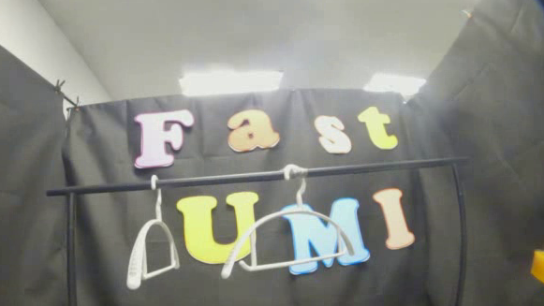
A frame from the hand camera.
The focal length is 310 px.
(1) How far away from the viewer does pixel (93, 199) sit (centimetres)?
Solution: About 112.4cm.
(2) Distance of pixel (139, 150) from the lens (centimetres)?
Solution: About 131.1cm.
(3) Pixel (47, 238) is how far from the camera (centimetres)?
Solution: About 91.3cm.
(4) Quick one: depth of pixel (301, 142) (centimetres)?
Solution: About 144.5cm.
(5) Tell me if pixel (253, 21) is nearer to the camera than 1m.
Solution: No.
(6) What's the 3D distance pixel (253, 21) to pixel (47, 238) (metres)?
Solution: About 2.385m.
